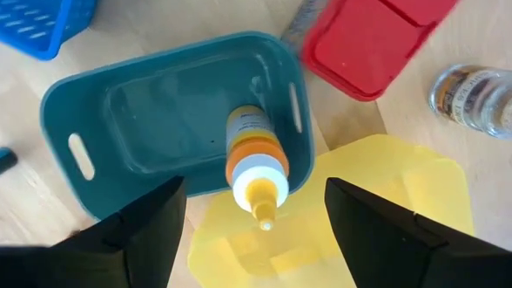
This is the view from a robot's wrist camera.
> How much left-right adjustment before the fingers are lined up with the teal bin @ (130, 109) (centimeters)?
9.0 centimeters left.
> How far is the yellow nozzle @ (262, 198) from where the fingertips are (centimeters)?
About 1.9 centimeters straight-line.
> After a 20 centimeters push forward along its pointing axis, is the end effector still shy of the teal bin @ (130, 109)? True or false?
false
